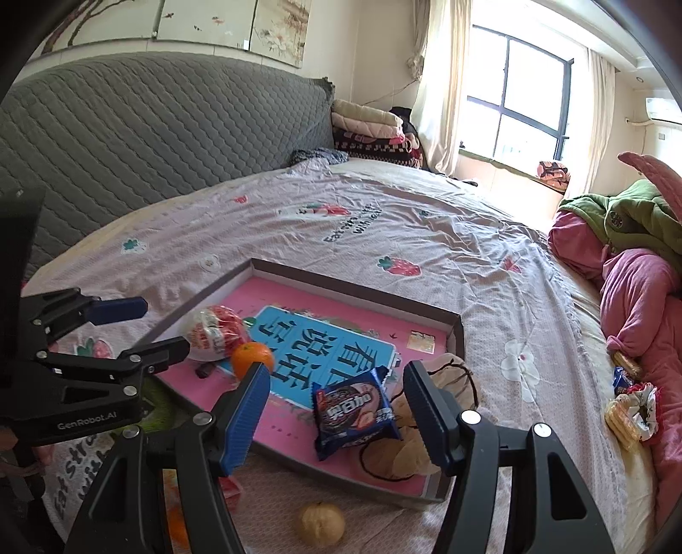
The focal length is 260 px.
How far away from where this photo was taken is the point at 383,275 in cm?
41.8

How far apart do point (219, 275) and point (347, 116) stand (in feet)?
5.751

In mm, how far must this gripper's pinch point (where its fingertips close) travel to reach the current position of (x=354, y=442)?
75

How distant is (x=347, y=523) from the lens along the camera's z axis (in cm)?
13.4

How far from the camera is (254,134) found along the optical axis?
3.134 feet

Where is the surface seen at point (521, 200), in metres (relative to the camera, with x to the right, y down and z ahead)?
(1.945, -1.041, 2.140)

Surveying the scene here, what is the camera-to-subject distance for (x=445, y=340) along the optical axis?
296mm

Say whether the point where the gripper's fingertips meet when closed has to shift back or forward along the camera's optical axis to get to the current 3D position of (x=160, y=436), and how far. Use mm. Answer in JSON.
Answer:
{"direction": "back", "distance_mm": 66}

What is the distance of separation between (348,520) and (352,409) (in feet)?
0.290

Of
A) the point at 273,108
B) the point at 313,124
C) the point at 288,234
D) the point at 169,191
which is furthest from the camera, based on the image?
the point at 313,124

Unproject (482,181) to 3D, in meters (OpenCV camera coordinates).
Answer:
(1.505, -1.222, 2.235)

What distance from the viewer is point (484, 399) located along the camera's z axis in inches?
9.11

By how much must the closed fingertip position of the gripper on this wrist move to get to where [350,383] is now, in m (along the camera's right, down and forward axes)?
(0.008, 0.030, 0.069)

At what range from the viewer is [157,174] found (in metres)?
0.610

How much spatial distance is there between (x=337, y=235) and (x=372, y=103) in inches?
98.41

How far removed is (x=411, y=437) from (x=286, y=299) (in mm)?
238

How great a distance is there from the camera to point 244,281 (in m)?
0.364

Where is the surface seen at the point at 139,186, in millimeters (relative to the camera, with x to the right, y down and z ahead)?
(-597, -337, 562)

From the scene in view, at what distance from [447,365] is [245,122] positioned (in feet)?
3.850

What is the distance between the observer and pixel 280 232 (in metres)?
0.500

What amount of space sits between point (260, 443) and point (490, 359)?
27.4 centimetres

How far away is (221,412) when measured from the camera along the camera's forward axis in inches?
3.06

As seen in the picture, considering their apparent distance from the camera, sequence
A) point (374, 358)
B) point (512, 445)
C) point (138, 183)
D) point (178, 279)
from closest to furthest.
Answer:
1. point (512, 445)
2. point (374, 358)
3. point (178, 279)
4. point (138, 183)

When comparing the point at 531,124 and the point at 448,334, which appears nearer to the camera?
the point at 448,334

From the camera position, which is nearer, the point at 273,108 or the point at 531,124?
the point at 273,108

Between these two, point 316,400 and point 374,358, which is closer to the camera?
point 316,400

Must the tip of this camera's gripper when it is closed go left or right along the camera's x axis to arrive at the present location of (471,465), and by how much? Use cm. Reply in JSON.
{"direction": "right", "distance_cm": 3.4}
